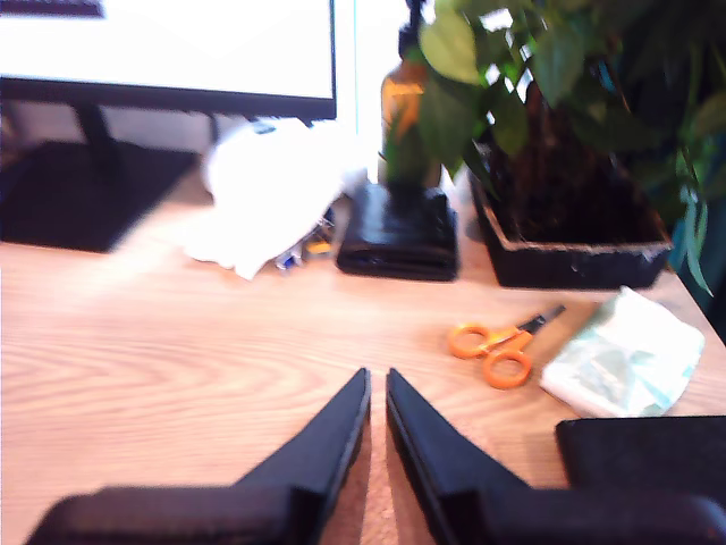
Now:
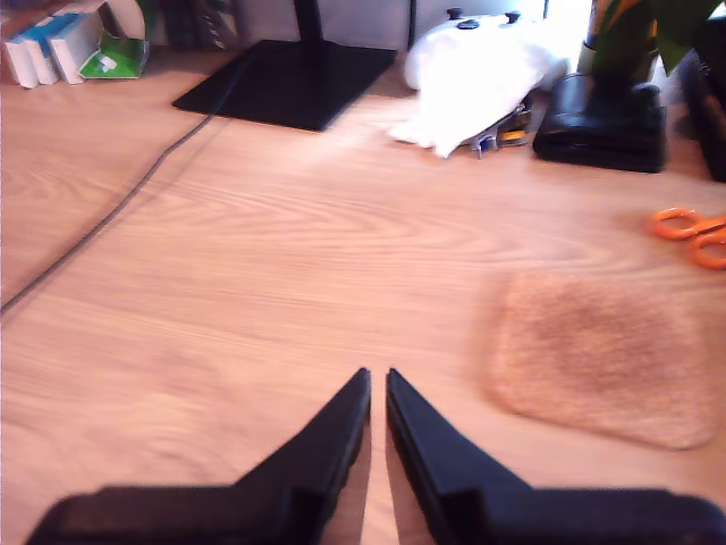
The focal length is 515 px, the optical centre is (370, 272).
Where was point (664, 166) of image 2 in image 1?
[458, 274]
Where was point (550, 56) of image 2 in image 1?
[346, 169]
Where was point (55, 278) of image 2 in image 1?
out of view
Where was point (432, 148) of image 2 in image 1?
[234, 269]
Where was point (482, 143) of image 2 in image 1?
[287, 262]
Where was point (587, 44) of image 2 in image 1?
[382, 155]
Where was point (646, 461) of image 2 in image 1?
out of view
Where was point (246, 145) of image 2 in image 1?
[12, 277]
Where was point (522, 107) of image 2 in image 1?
[325, 221]
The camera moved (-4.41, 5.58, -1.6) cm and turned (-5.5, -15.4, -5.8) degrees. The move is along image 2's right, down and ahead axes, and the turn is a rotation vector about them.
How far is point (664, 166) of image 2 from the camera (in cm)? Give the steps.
Match in image 1: (458, 274)
Lens distortion: small
With the camera's turn undone = (458, 274) rotated by (5.5, 15.4, 5.8) degrees = (614, 239)
Disparity in y = 239 - 166 = 73 px
Pixels from centre = 239 - 272 = -33 px
Depth = (focal length * move down - pixels from centre * move ahead) / disparity = (515 * 5.58 - (-33) * (-1.6)) / 73 = (2873.7 - 52.8) / 73 = 2820.9 / 73 = 38.6 cm
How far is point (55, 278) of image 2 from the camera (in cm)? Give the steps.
Match in image 1: out of view, so can't triangulate
Depth by eye: about 35.3 cm
